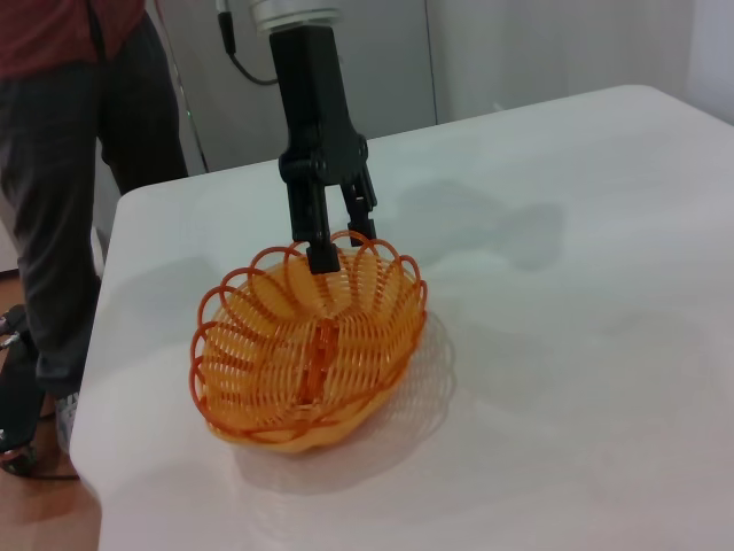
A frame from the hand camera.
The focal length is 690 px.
1. How far is the surface at x=609, y=41 from me, looking through this camera?
0.979 m.
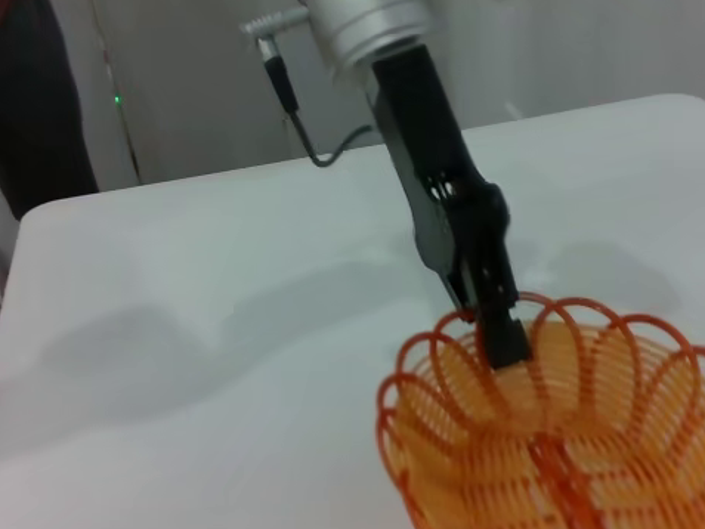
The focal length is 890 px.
2. How far is the surface at x=489, y=311 from me, looking through this camera?
0.397 m.
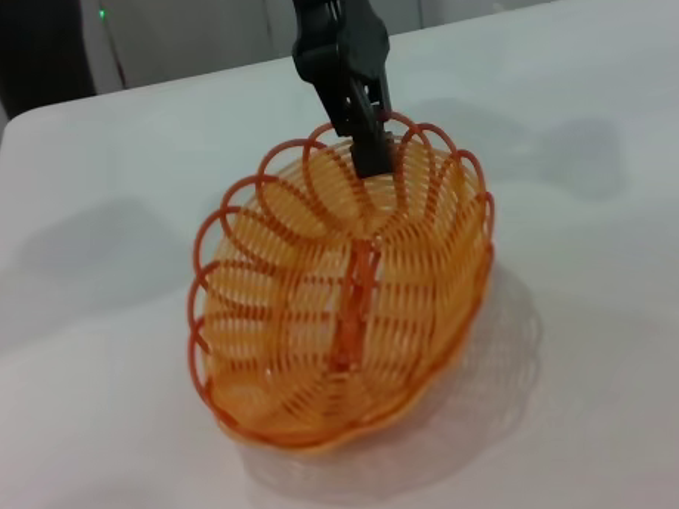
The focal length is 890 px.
3. How far is the surface at x=673, y=59 from me, looking through this camera?
0.673 m.
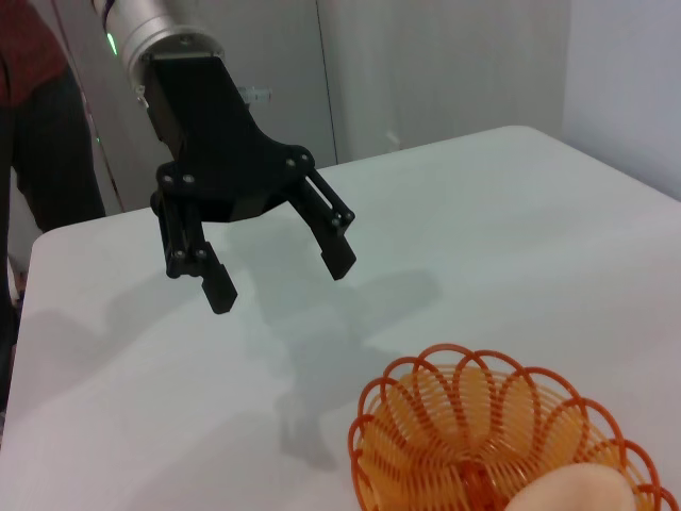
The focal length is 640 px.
4. How far is the surface at x=651, y=135 from me, looking through this camera?
0.703 m.
